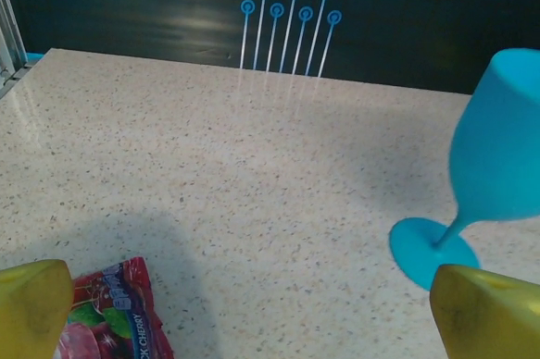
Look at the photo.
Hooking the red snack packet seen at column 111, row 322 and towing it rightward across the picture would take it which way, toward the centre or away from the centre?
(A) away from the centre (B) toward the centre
B
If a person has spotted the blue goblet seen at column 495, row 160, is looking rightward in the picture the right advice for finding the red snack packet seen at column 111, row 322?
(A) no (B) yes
A
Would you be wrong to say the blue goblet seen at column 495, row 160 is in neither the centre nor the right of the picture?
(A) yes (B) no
A
